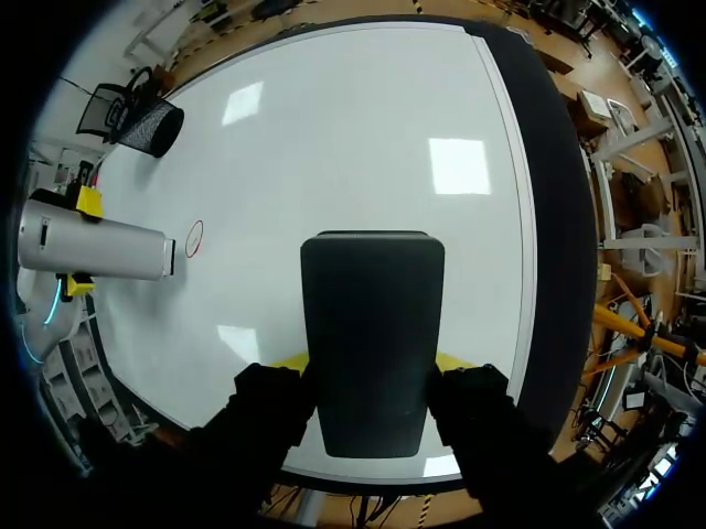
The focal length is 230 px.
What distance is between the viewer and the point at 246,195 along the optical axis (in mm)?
196

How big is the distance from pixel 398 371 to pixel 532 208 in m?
0.18

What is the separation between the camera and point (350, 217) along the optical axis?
0.19m

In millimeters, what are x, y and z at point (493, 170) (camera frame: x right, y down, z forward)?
(111, -83, 170)

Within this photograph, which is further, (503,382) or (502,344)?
(502,344)

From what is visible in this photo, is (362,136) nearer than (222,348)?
Yes

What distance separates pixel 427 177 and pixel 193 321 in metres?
0.29

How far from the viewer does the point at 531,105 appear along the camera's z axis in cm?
15.9

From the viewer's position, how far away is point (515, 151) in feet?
0.54

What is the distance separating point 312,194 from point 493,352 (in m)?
0.21

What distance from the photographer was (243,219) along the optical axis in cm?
19.7

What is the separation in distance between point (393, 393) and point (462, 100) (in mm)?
242

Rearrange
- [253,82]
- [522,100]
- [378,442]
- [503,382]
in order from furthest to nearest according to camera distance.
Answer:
[253,82], [522,100], [378,442], [503,382]

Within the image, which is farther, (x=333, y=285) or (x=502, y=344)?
(x=502, y=344)

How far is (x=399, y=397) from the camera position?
0.09 m

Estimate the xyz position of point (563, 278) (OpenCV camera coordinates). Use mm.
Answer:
(194, 13, 169)

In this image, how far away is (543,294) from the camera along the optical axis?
0.17 m

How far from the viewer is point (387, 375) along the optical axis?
87mm

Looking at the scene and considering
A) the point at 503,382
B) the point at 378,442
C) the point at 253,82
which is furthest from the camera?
the point at 253,82

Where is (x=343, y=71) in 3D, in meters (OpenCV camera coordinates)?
(-0.024, -0.203, 0.180)

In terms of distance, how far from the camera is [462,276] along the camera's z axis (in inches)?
7.04

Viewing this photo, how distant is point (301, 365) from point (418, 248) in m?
0.07

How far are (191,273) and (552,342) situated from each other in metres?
0.40
